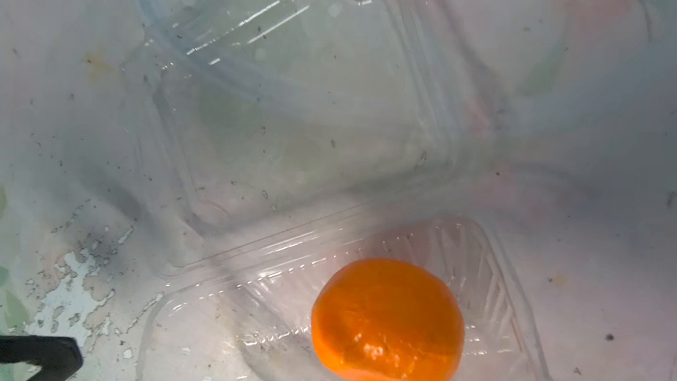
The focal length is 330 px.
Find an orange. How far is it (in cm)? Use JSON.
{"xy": [387, 319], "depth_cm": 12.5}
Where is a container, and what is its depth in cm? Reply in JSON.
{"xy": [302, 94], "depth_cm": 18.6}
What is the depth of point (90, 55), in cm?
22.2
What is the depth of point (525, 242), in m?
0.161
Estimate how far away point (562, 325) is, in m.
0.160
